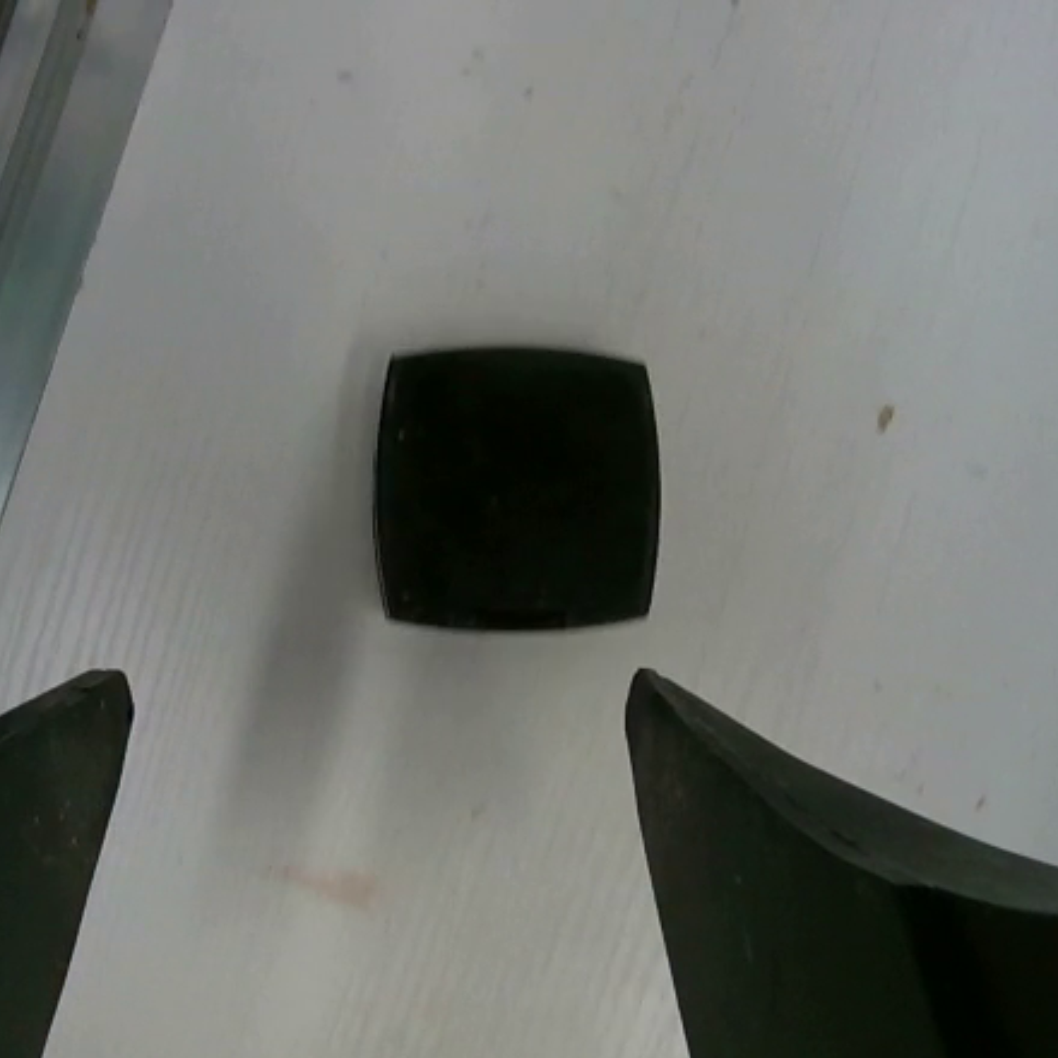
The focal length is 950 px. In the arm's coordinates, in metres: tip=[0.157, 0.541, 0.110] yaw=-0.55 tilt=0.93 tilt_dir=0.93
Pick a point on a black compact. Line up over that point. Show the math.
Black compact: pixel (515, 489)
Spot straight below the gripper: (349, 670)
Error right in the picture ≈ 0.036 m
Error up in the picture ≈ 0.042 m
Picture right, in the arm's axes = (cos(yaw), sin(yaw)) = (cos(-0.55), sin(-0.55)) = (0.853, -0.523)
Picture up, in the arm's axes = (-sin(yaw), cos(yaw)) = (0.523, 0.853)
Move = error right * picture right + error up * picture up = 0.036 * (0.853, -0.523) + 0.042 * (0.523, 0.853) = (0.053, 0.017) m
New position = tip + move = (0.157, 0.541) + (0.053, 0.017) = (0.210, 0.558) m
Length of the move = sqrt(0.053^2 + 0.017^2) = 0.056 m
Already lined up (within 0.02 m)? 0.056 >= 0.02, so no
